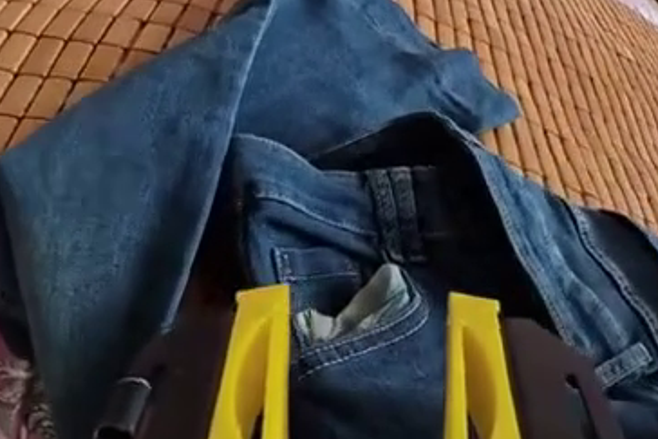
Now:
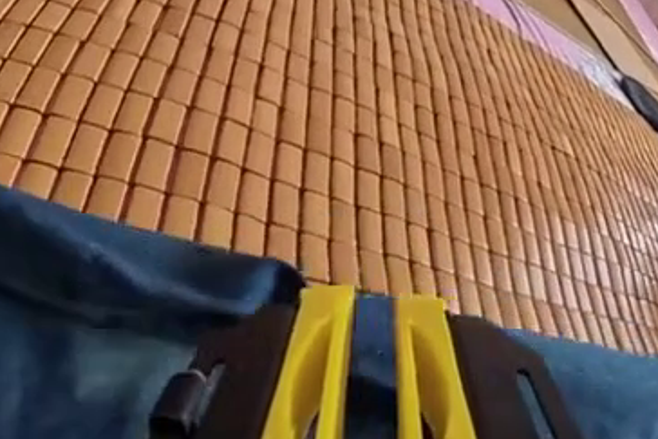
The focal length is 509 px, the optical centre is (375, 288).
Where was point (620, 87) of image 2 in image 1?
out of view
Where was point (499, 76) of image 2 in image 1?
[569, 3]
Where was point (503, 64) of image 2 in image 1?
out of view
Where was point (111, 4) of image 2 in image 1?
out of view
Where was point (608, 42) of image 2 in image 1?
out of view
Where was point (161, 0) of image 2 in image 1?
out of view
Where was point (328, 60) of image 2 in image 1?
out of view
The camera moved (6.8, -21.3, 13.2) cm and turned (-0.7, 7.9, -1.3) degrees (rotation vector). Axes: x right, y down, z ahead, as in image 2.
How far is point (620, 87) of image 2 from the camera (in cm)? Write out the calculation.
Same point in image 1: out of view, so can't triangulate
Depth ≈ 109.1 cm
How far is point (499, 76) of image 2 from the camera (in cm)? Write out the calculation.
Same point in image 1: (569, 3)
Lens distortion: too large to triangulate
Depth ≈ 74.0 cm
